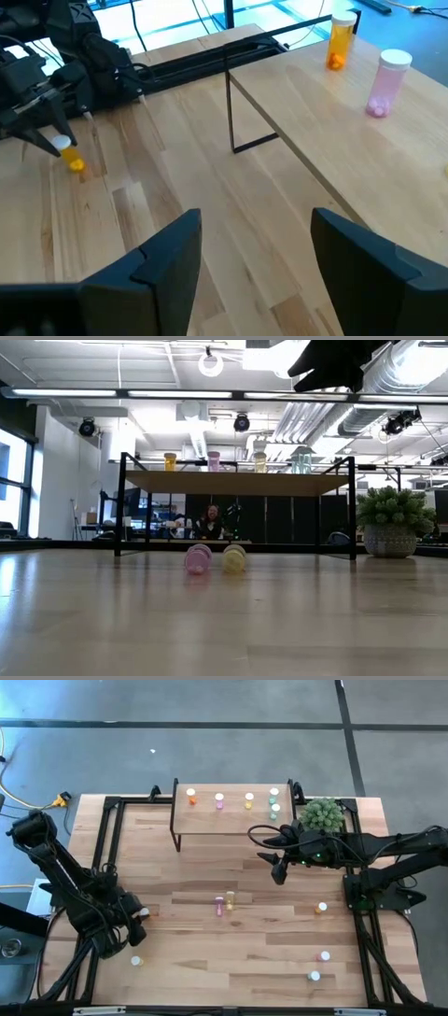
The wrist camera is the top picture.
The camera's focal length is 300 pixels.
Straight-line distance, the orange bottle near (x=69, y=156) to point (x=222, y=294): 32 cm.
From point (x=389, y=170) to point (x=152, y=24) it is 301 cm.
Point (x=212, y=55) appears at a camera distance of 67 cm.
Ranking point (x=269, y=113) and the orange bottle near (x=69, y=156) by depth, the farther comes out as the orange bottle near (x=69, y=156).
By my estimate, point (x=100, y=119) is 58 cm from the camera.
